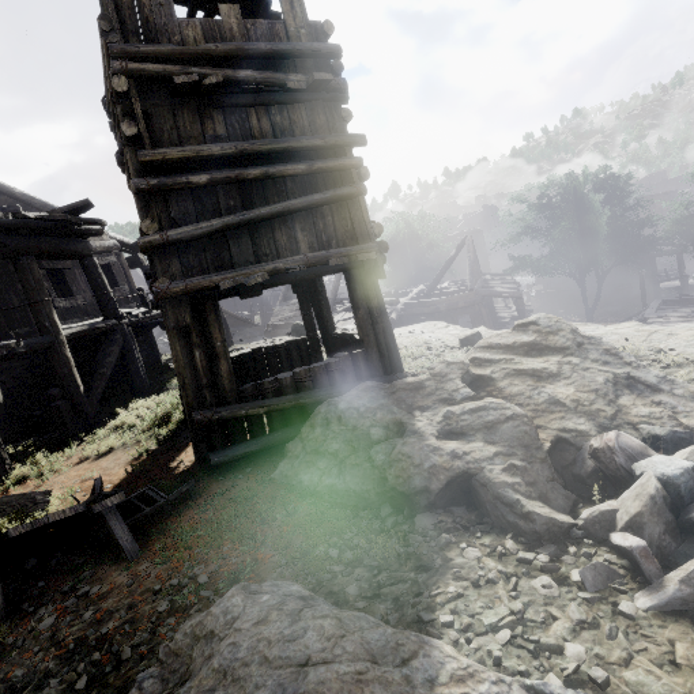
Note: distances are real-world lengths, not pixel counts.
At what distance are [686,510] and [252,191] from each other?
263 inches

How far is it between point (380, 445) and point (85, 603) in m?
3.39

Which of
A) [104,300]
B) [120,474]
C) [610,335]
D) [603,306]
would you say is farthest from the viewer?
[603,306]

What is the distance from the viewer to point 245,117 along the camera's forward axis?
682cm

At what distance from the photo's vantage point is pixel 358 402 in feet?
20.3

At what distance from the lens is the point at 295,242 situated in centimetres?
725

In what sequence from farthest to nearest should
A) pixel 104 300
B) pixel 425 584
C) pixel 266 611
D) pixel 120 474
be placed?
pixel 104 300 > pixel 120 474 > pixel 425 584 > pixel 266 611

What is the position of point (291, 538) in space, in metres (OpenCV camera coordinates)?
(-0.58, 2.03, 4.81)

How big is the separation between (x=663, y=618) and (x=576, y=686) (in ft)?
2.75

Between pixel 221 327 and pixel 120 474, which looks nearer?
pixel 221 327

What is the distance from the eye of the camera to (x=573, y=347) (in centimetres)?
574

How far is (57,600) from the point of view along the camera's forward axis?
189 inches

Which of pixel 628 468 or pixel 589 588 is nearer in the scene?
pixel 589 588

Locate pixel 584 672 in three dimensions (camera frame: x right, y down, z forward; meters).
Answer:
(1.50, 2.05, 2.79)

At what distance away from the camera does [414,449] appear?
496 cm

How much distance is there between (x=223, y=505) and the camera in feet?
19.1

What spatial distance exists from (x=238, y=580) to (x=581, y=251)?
120ft

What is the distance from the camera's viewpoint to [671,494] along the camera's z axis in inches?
142

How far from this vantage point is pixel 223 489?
20.5 ft

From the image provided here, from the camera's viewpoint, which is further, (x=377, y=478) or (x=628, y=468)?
(x=377, y=478)

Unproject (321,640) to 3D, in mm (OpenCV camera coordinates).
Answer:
(-135, 1655, 2568)

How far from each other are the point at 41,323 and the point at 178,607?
8.54 m

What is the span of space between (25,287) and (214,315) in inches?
242
